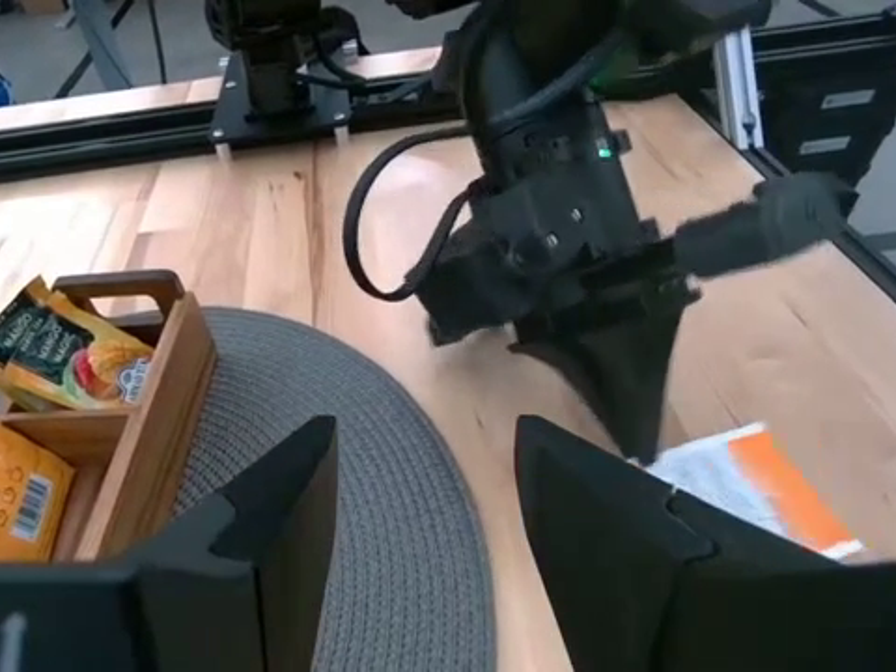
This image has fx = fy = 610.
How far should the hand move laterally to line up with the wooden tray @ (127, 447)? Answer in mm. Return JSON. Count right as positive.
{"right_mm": -114}
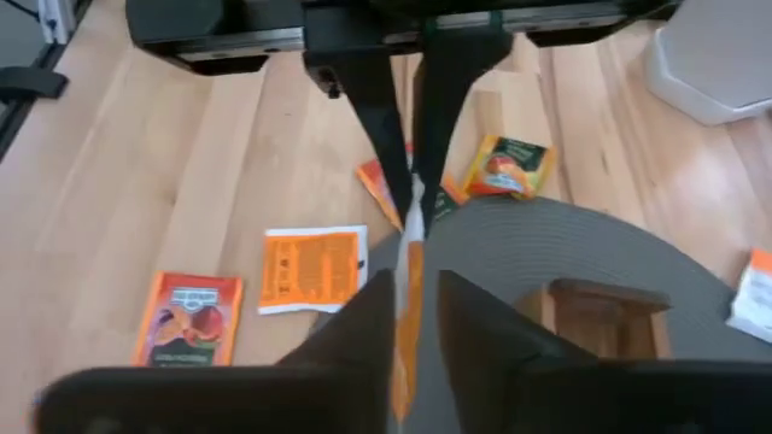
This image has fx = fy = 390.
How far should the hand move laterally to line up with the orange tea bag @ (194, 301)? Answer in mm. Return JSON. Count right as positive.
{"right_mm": -143}
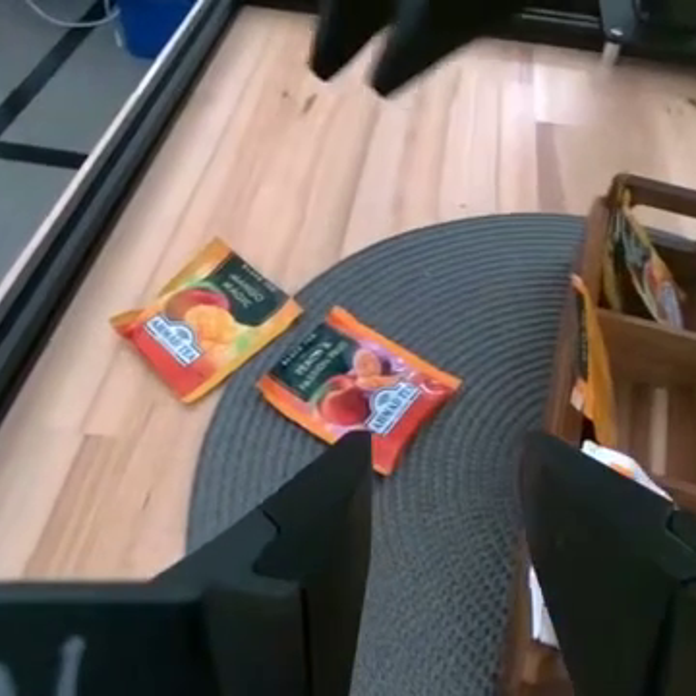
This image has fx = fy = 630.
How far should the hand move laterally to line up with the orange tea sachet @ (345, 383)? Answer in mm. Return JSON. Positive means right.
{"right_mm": -33}
